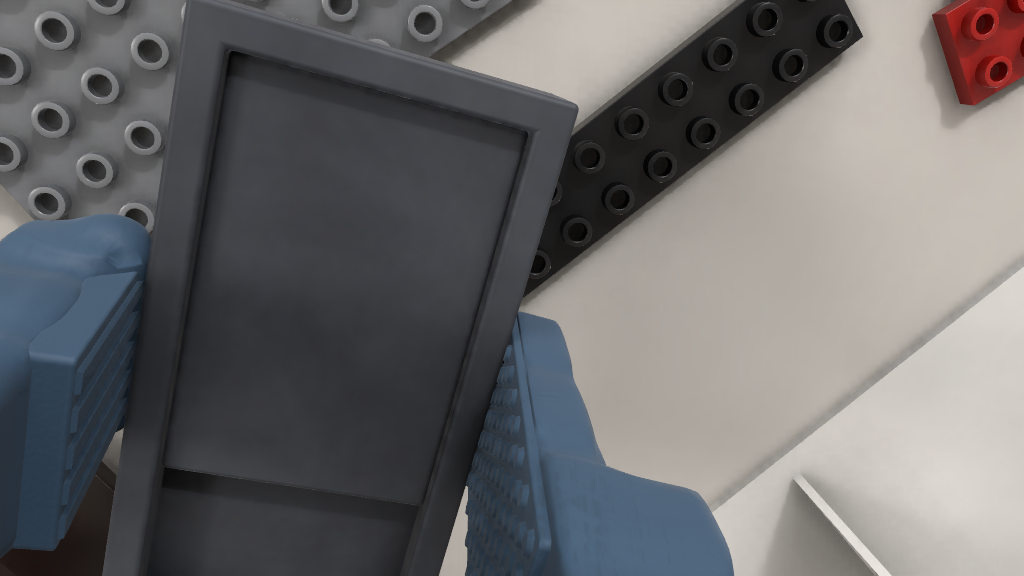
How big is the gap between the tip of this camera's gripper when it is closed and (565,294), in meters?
0.105

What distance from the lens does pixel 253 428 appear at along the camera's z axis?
0.418ft

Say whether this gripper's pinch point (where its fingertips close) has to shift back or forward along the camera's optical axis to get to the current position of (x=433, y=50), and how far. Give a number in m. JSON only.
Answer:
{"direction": "forward", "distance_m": 0.064}

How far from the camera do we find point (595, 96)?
8.85 inches

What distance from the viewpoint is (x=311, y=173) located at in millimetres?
115

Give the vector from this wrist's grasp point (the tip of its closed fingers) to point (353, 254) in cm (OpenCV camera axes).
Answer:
(-2.0, -2.4, -2.3)

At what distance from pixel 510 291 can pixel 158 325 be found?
0.182ft

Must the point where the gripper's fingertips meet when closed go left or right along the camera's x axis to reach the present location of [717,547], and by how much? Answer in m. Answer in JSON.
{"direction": "right", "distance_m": 0.027}

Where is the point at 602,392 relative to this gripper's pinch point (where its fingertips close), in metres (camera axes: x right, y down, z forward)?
(0.037, 0.018, 0.115)

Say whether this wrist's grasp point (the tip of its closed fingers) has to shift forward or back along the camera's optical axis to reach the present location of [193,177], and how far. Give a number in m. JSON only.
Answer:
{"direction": "back", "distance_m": 0.034}

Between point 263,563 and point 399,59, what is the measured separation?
9.7cm

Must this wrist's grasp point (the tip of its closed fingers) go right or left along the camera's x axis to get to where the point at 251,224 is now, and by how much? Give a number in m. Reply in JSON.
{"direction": "left", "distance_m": 0.035}

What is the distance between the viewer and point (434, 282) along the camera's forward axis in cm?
12.4

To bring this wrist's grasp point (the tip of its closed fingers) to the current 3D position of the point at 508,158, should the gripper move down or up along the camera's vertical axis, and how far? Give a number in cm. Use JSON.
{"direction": "up", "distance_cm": 3.9}

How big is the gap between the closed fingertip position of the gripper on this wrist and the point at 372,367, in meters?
0.025

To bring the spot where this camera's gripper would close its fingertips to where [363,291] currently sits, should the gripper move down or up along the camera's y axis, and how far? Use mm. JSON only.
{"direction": "up", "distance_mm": 18}

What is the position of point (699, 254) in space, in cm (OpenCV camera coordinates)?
(6.2, -1.1, 24.7)

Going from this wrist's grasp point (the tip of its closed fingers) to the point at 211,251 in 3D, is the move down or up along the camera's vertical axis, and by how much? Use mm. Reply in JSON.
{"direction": "up", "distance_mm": 24}

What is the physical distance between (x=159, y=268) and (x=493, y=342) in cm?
5.3

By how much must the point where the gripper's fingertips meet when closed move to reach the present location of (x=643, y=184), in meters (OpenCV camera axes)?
(0.046, -0.050, 0.086)
